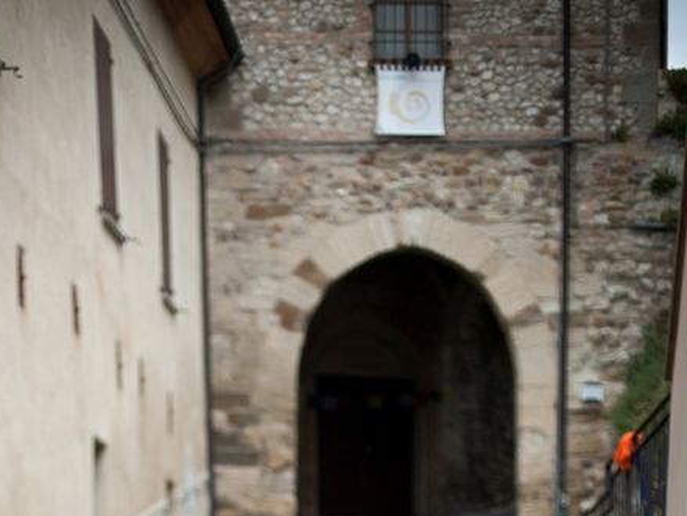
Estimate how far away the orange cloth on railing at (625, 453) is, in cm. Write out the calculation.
Edge pixels: (632, 429), (618, 471)
Real span ≈ 21.4 cm
Span in the image = √((632 - 618)² + (471 - 429)²) = 44 px
Focal length ≈ 1840 px
Distance = focal length · real span / span in the image = 1840 · 21.4 / 44 = 894.9 cm
